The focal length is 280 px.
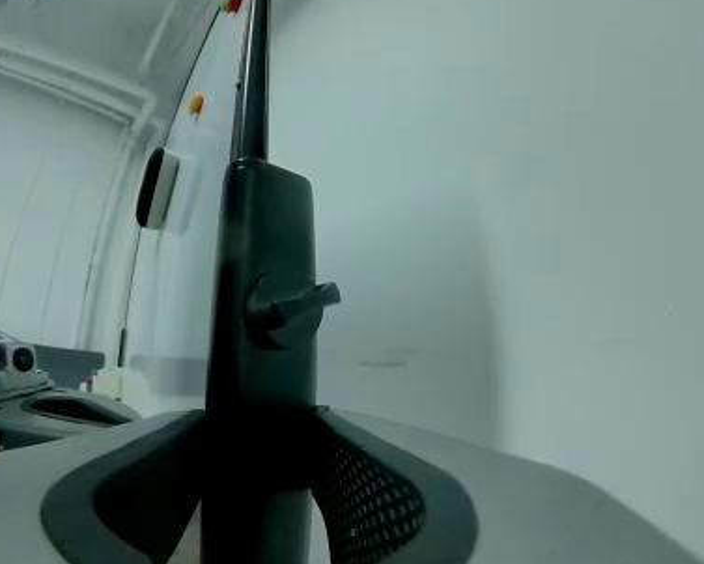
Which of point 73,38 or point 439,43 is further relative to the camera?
point 73,38

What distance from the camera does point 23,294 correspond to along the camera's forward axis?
88.6 centimetres

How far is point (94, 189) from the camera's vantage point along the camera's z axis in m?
1.240

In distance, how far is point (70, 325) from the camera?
1.080 m

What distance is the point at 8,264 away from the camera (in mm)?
822

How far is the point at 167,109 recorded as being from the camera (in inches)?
61.84

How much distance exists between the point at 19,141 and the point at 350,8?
2005 millimetres

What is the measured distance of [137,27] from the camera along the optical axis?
1226 millimetres

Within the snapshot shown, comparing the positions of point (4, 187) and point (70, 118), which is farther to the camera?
point (70, 118)

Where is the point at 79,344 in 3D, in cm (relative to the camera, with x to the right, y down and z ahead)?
(-150.2, 39.3, 111.0)

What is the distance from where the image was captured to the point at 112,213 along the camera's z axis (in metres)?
1.323

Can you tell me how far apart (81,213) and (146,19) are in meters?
1.552

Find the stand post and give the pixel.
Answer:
(264, 355)

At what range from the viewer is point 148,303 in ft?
2.312

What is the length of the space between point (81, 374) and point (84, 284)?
0.536 metres

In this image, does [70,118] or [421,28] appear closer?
[421,28]

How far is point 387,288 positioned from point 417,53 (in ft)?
1.883

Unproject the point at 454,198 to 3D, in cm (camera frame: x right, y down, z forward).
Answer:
(18.1, -14.0, 49.3)
